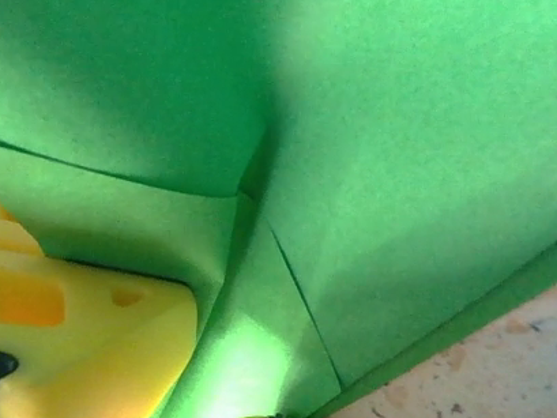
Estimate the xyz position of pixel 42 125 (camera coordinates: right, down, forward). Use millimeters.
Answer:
(-28, -10, 63)

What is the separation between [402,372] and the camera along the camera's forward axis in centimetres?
7.5

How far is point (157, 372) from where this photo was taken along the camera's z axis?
0.080 metres

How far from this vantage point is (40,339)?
0.201 ft

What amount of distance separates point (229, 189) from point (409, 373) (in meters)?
0.037

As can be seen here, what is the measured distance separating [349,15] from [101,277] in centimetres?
5.0

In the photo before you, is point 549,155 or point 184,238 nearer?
point 549,155

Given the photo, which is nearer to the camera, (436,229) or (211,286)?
(436,229)

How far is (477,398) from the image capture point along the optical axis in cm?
6.8

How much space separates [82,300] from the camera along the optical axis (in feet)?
0.235

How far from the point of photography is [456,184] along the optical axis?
63 mm

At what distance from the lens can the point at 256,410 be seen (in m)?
0.090

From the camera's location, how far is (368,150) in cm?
6.8

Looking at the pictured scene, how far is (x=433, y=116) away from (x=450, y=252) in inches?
0.66

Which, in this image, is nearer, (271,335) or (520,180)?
(520,180)

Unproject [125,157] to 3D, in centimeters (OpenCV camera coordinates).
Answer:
(-2.0, -0.7, 6.9)

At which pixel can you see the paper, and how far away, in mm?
(405,106), 65 mm
